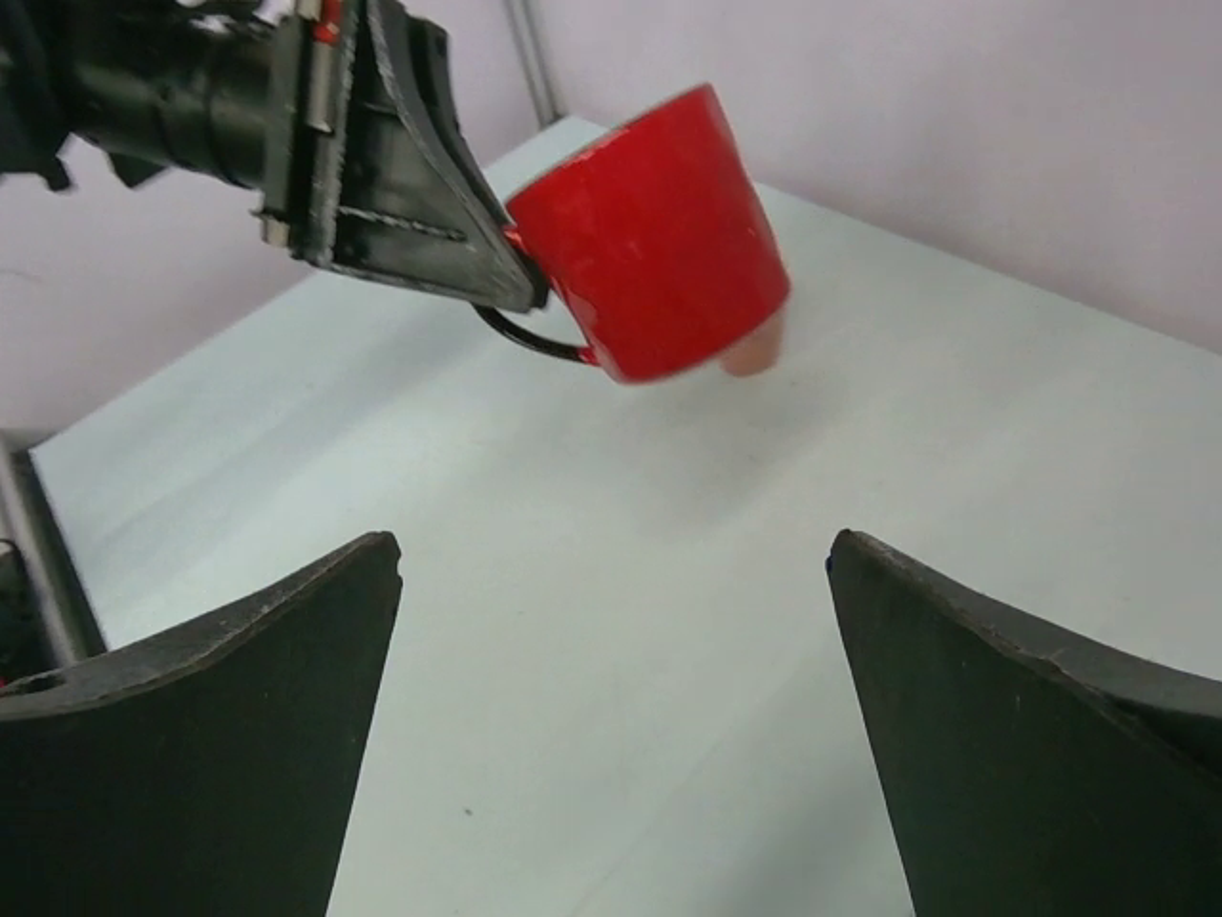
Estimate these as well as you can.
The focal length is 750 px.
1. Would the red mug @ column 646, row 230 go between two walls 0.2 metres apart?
Yes.
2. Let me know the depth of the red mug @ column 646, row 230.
Measured from the camera, the red mug @ column 646, row 230 is 25.3 centimetres away.
